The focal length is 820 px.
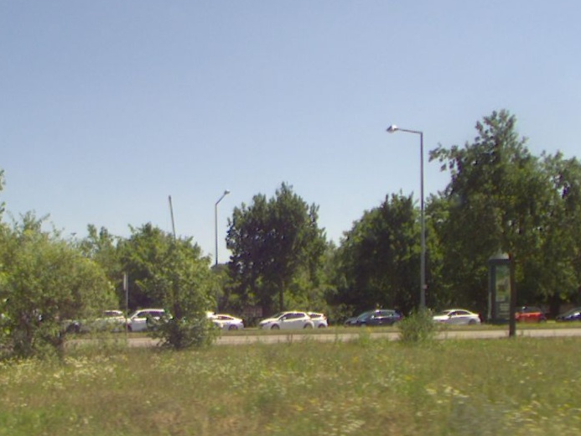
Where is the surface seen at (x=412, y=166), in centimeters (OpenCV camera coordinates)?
(599, -241, 4400)

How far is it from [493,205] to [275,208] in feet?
82.8

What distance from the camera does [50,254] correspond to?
19.0 m

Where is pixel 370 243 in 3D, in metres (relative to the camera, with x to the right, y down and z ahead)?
(6.31, 2.11, 69.81)

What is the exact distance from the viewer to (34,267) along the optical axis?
1879 cm

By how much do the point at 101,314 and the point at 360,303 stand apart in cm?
5967

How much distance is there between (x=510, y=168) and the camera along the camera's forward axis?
41.0 meters

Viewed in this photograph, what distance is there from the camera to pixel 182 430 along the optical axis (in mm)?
8481

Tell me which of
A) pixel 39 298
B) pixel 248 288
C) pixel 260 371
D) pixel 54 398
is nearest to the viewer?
pixel 54 398

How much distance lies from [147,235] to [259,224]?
350 inches

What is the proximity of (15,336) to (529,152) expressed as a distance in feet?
100

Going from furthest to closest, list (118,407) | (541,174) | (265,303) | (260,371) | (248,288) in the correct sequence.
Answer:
1. (265,303)
2. (248,288)
3. (541,174)
4. (260,371)
5. (118,407)

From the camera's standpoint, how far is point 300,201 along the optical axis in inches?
2520

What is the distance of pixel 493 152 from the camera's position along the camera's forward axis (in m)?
43.1

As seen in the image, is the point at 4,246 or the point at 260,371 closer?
the point at 260,371

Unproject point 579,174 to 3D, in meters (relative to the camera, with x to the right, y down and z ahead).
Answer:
(13.01, -1.75, 41.23)

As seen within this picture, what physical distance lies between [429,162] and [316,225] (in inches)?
949

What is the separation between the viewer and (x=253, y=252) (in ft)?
211

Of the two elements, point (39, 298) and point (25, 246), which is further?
point (25, 246)

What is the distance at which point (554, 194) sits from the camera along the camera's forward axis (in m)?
41.7

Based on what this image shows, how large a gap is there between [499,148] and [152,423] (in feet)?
116

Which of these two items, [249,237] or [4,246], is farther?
[249,237]

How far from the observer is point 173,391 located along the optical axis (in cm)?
1267
